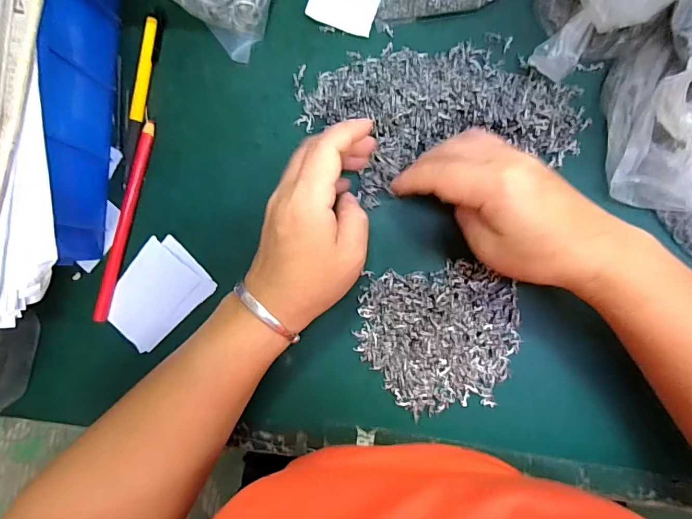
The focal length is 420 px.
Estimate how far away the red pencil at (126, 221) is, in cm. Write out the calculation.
Edges: (150, 120), (99, 323)
Physical span parallel to the image plane ≈ 16.1 cm
Span in pixels = √((150 - 99)² + (323 - 120)²) = 209 px
Depth = focal length · physical span / span in pixels = 420 · 16.1 / 209 = 32.4 cm
